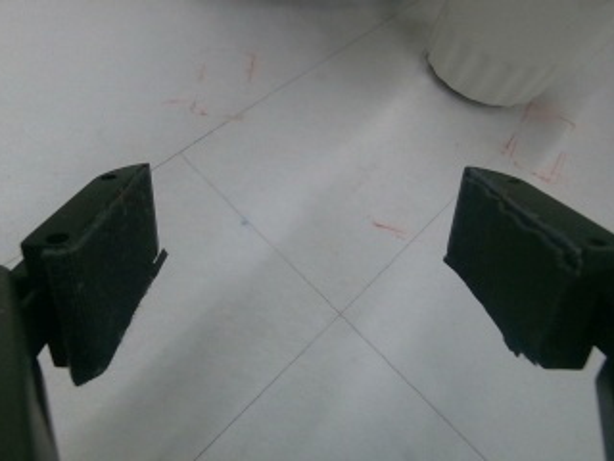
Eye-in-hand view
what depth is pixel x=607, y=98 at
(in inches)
8.9 in

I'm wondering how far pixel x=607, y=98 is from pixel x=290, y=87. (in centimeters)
16.5 cm

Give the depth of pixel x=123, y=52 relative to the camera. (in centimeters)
19.1 cm

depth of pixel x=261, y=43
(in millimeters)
207 mm

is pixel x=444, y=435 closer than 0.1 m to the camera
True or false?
False

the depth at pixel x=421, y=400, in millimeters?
141 mm

